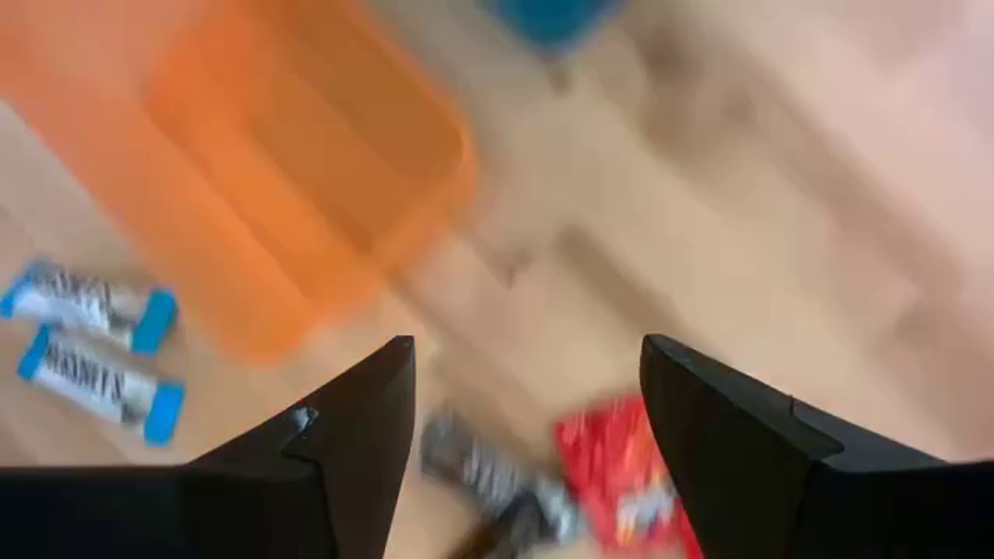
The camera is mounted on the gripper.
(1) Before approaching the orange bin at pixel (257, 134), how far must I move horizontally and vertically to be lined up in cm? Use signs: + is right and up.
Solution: (-13.2, +3.4)
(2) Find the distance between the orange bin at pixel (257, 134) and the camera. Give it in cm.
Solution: 25.4
